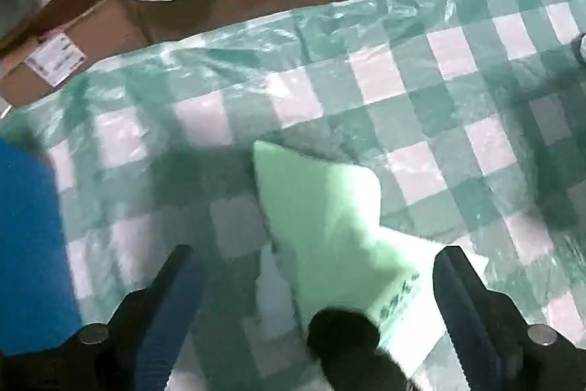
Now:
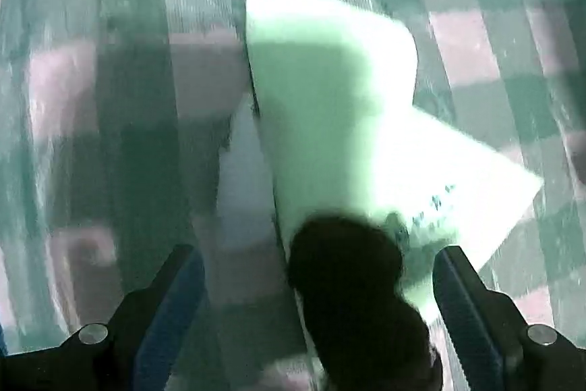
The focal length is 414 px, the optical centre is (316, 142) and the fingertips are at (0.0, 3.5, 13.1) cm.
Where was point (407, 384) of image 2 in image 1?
out of view
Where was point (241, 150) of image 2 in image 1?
[268, 277]
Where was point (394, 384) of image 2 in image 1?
out of view
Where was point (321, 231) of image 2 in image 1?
[326, 315]
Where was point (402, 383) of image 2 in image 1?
out of view
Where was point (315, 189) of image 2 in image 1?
[320, 294]
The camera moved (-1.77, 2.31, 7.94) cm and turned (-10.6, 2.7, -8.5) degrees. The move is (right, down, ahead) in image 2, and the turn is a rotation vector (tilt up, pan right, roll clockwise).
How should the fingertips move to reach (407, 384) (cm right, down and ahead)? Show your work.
Match in image 1: out of view, so can't triangulate
Estimated depth ~ 11.4 cm
Right of the camera ~ 2.9 cm
Down from the camera ~ 7.8 cm
Offset = (right, down, depth) - fingertips = (2.9, 7.8, 11.4) - (0.0, 3.5, 13.1) = (2.9, 4.3, -1.7) cm
Would the fingertips close on that exact spot? no
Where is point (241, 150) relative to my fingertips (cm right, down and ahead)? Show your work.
Match in image 1: (268, 277)
Lens distortion: too large to triangulate
Estimated depth ~ 14.3 cm
Right of the camera = (x - centre x) * depth / focal length = (241 - 316) * 14.3 / 414 = -2.6 cm
Down from the camera = (y - centre y) * depth / focal length = (150 - 142) * 14.3 / 414 = 0.3 cm
Offset = (right, down, depth) - fingertips = (-2.6, 0.3, 14.3) - (0.0, 3.5, 13.1) = (-2.6, -3.2, 1.2) cm
Would the fingertips close on that exact spot? no
